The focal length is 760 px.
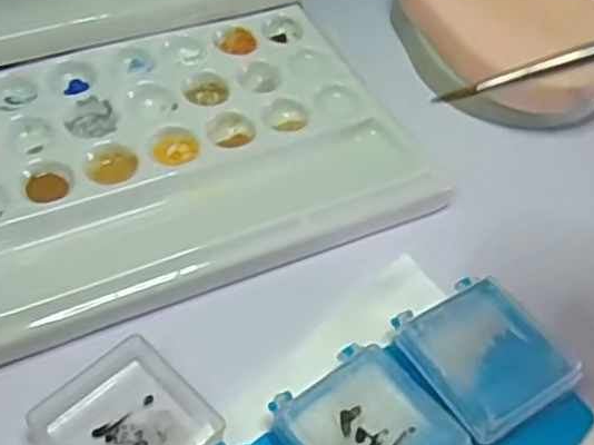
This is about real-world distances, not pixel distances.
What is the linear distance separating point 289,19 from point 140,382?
6.98 inches

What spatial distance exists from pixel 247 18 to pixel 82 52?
73 millimetres

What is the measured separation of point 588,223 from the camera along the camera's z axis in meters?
0.285

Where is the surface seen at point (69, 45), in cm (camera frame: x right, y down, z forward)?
(-9.2, -7.2, 29.8)

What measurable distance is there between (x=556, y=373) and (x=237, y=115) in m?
0.143

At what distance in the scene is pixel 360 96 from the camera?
12.12 inches

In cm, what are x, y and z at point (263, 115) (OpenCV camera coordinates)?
(-1.3, -4.2, 29.5)

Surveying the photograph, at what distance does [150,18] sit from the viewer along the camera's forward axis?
31.2cm

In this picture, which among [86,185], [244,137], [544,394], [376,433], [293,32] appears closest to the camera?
[376,433]

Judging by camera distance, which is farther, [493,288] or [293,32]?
[293,32]

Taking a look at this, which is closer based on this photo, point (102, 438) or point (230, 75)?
point (102, 438)

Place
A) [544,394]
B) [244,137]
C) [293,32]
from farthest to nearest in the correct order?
[293,32] > [244,137] > [544,394]

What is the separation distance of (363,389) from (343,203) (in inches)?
3.43

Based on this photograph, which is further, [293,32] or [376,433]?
[293,32]

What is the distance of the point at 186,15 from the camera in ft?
1.043

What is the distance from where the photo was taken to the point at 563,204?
0.287 metres

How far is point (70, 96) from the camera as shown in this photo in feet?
0.943

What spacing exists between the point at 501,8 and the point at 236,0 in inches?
4.39

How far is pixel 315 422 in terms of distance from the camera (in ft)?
0.699

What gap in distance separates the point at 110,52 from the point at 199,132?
54 millimetres

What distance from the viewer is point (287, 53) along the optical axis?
12.38 inches

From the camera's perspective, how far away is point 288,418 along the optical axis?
216 mm

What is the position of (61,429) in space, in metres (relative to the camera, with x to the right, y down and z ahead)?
(-0.068, 0.060, 0.217)
